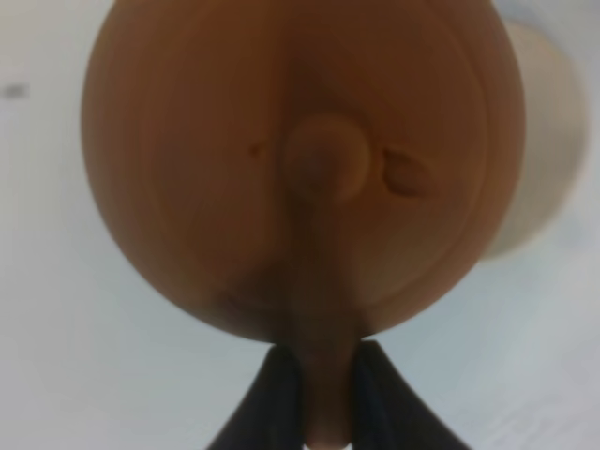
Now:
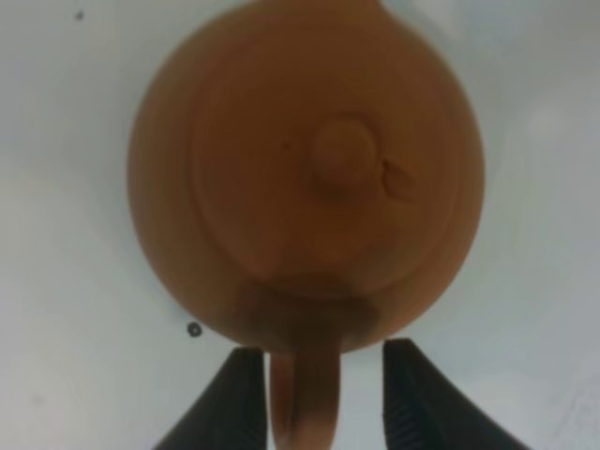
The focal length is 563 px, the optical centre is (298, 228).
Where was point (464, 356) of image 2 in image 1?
[511, 298]
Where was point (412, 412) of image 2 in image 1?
on the gripper
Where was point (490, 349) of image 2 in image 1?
[527, 298]
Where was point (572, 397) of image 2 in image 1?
[557, 340]
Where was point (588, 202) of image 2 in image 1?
out of view
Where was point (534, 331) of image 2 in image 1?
[554, 294]
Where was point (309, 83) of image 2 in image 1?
[504, 91]
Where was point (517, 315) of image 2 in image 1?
[549, 281]
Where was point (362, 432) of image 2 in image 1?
[438, 327]
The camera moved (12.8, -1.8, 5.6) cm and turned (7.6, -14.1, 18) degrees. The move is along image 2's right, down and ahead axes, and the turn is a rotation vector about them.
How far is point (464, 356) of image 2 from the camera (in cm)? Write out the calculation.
Same point in image 1: (511, 298)
Lens distortion: small
Without the rotation = (511, 298) rotated by (-7.6, 14.1, -18) degrees = (721, 285)
Parallax in x = 721 - 464 = 257 px
Pixels from centre = 721 - 298 = 423 px
Depth = (focal length · move right - pixels from centre · move ahead) / parallax = (563 · 12.8 - 423 · 5.6) / 257 = (7206.4 - 2368.8) / 257 = 4837.6 / 257 = 18.8 cm
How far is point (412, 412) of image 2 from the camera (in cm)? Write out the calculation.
Same point in image 1: it moves with the camera, so can't triangulate
Estimated depth ≈ 9.1 cm
